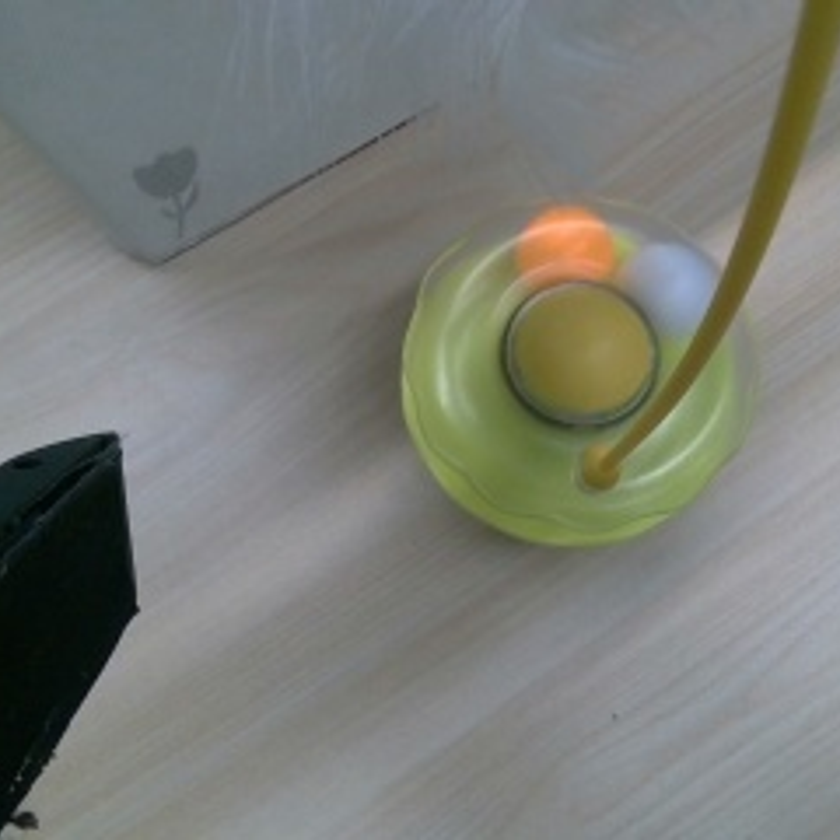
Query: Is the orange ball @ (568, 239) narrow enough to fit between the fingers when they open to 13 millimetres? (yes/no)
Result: no
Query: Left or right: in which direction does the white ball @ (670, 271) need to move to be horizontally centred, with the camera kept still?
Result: left
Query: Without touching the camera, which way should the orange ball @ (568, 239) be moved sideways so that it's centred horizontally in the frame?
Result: left
